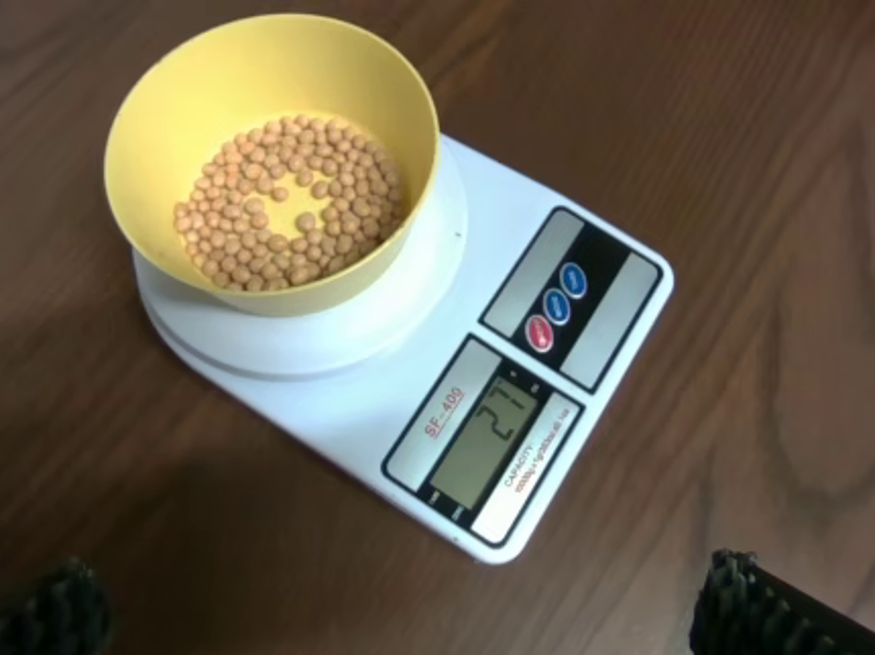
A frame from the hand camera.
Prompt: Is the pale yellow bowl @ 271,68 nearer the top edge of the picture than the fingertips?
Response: Yes.

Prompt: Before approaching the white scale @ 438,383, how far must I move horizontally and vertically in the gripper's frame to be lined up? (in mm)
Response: Right 13 millimetres, then down 50 millimetres.

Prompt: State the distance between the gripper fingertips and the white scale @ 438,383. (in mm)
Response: 171 millimetres.

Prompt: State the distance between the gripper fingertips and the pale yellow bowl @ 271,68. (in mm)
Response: 238 millimetres.

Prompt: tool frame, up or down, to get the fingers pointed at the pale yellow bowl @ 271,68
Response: Up.

